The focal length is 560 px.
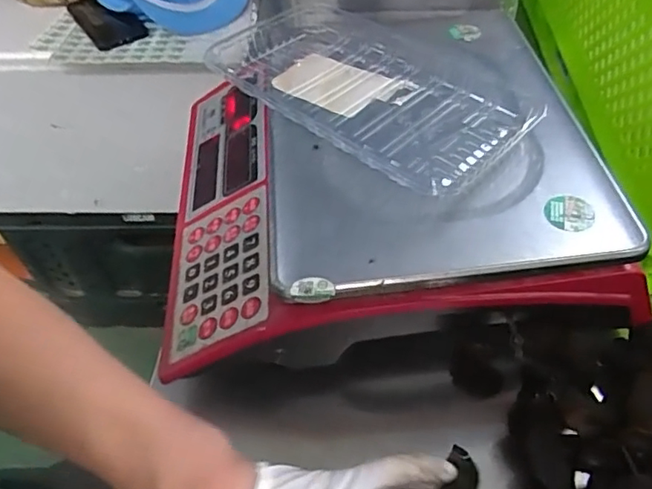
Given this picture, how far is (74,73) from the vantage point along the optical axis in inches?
33.16

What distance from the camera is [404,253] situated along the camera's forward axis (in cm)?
31.7

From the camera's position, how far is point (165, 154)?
3.090ft

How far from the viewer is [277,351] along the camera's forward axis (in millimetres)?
355

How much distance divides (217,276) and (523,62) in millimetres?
278

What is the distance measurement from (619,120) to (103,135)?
0.772 metres

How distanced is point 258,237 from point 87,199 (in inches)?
30.45

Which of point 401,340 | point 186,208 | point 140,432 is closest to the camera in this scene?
point 140,432

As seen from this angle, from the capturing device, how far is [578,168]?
34.2cm

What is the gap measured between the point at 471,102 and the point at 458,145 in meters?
0.044

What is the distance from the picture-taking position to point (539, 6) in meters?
0.599

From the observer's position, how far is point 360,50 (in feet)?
1.465

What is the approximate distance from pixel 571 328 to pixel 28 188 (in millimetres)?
963

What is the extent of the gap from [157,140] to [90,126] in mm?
102

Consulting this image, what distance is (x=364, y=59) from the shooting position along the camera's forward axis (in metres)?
0.442

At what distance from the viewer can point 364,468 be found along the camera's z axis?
0.314m

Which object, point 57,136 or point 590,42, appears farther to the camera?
point 57,136

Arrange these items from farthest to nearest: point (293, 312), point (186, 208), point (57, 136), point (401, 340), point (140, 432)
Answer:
point (57, 136) → point (186, 208) → point (401, 340) → point (293, 312) → point (140, 432)

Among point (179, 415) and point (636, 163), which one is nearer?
point (179, 415)

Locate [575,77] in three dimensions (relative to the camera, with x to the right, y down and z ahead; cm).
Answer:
(23.2, -15.5, 50.5)

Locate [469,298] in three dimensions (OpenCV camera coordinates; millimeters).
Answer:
(84, 31, 323)

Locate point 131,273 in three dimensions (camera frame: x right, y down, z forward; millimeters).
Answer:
(-408, 62, 1227)

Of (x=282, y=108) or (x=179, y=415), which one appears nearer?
(x=179, y=415)
